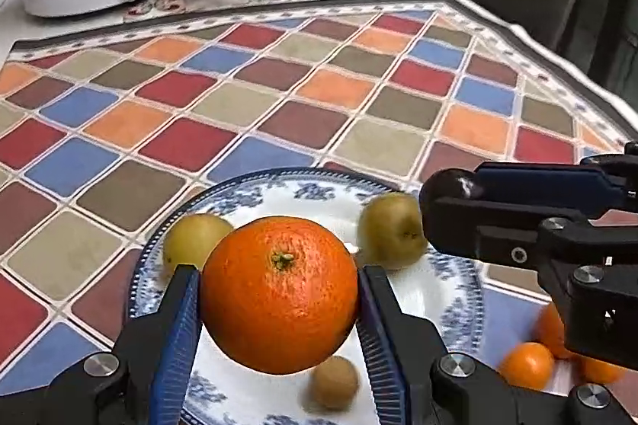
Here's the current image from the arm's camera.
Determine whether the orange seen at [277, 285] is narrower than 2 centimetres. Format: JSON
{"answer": false}
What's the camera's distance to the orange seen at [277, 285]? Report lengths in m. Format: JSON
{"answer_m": 0.099}
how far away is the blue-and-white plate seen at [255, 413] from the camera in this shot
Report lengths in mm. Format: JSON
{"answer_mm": 212}
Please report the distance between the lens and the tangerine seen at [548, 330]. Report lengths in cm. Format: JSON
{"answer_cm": 23.0}
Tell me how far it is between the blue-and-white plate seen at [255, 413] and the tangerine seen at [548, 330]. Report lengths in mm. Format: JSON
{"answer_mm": 173}
